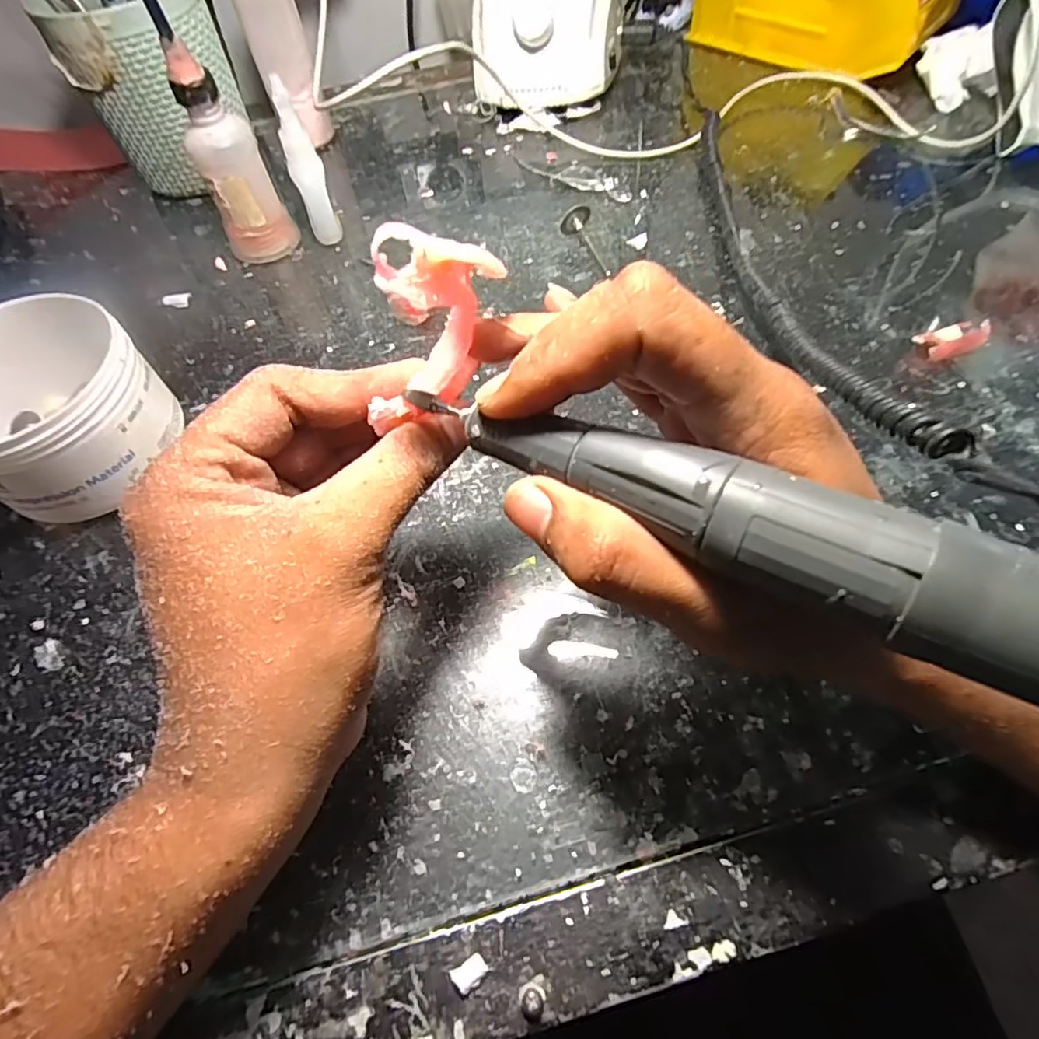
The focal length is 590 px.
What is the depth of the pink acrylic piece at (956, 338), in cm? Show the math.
Edges: (913, 343), (991, 328)
Actual size ~ 4.0 cm
Size in pixels = sqrt((991 - 913)**2 + (343 - 328)**2) = 79 px
Distance = focal length * actual size / size in pixels = 590 * 4.0 / 79 = 29.9 cm
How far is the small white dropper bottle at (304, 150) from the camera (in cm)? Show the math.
Edges: (273, 73), (331, 245)
Actual size ~ 10.7 cm
Size in pixels = sqrt((331 - 273)**2 + (245 - 73)**2) = 182 px
Distance = focal length * actual size / size in pixels = 590 * 10.7 / 182 = 34.7 cm
